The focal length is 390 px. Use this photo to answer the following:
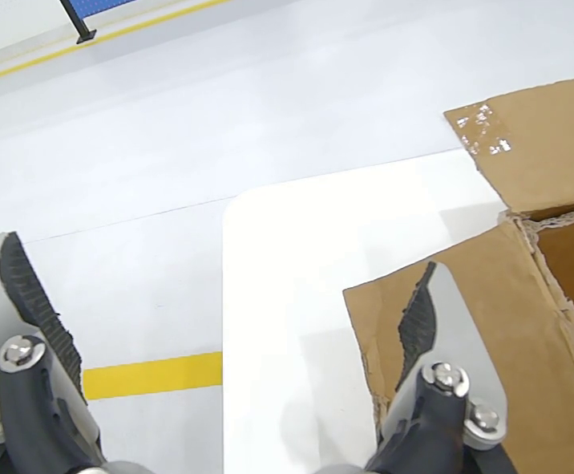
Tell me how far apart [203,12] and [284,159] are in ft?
5.089

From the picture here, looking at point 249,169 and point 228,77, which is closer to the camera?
point 249,169

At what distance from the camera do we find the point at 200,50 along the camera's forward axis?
216.5 cm

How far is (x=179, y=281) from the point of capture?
1.279 metres

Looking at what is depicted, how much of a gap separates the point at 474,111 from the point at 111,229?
1408mm

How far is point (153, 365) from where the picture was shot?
1118 millimetres

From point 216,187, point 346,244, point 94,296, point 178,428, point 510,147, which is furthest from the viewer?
point 216,187

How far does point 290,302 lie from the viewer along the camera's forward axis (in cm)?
41.8

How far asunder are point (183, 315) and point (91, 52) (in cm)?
213.5

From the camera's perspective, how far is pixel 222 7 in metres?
2.434

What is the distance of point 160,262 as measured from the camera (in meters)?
1.331

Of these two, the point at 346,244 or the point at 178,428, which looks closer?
the point at 346,244

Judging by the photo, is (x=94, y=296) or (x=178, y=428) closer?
(x=178, y=428)

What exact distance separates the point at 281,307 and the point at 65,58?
2.810 metres

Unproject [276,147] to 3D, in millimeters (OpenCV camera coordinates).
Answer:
(-44, -363, 1586)

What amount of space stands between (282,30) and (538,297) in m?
2.248

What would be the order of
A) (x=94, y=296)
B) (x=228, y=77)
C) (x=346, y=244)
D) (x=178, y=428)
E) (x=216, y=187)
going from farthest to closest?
1. (x=228, y=77)
2. (x=216, y=187)
3. (x=94, y=296)
4. (x=178, y=428)
5. (x=346, y=244)

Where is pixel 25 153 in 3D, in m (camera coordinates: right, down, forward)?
(-1.376, -0.448, 1.849)

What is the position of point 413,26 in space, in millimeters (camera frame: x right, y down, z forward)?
(605, -1010, 1953)

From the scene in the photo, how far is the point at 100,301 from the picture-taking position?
126.7 cm

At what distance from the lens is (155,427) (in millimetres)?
1016

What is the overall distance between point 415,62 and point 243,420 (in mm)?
1812

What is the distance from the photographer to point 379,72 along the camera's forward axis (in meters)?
1.777
